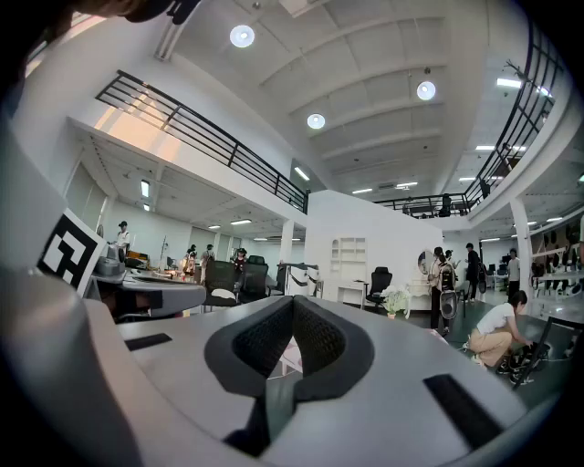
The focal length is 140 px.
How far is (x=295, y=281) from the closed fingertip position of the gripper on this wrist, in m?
3.109

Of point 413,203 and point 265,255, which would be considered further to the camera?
point 265,255

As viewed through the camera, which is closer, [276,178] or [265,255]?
[276,178]

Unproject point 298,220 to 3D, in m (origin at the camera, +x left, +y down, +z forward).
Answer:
(-0.177, -0.269, 4.473)

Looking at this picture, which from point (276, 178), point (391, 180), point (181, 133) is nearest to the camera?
point (181, 133)

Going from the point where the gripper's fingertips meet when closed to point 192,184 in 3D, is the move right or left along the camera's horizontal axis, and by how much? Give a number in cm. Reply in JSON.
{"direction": "left", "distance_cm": 244.7}

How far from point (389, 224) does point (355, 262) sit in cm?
133.4

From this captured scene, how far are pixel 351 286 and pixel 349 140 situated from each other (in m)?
5.494

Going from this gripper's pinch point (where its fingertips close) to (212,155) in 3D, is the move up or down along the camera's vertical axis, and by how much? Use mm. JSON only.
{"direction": "up", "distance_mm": 1692}

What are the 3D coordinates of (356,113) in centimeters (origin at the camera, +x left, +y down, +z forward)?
(-222.7, -407.7, 381.6)

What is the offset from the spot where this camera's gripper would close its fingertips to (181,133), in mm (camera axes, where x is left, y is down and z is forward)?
(2394, -2087, 2017)

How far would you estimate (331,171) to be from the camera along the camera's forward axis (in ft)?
22.539

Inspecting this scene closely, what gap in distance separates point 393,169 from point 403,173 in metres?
0.664

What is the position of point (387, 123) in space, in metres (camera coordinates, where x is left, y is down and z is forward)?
(-3.439, -3.848, 3.760)

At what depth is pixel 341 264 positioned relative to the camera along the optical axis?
361.1 cm

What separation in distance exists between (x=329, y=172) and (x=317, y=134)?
7.278 ft

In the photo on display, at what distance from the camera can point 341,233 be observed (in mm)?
3868

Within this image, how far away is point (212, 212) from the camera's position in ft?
14.427

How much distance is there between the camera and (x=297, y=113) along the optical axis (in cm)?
423.1

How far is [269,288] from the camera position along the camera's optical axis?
240.0 centimetres

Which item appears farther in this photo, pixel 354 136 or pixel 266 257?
pixel 266 257

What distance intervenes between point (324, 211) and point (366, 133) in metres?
3.661

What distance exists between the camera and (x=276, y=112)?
3926 millimetres

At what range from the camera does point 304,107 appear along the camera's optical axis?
3954 mm

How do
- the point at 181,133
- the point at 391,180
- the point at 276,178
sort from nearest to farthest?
the point at 181,133, the point at 276,178, the point at 391,180

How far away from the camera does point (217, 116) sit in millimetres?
2694

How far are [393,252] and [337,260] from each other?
1.498 metres
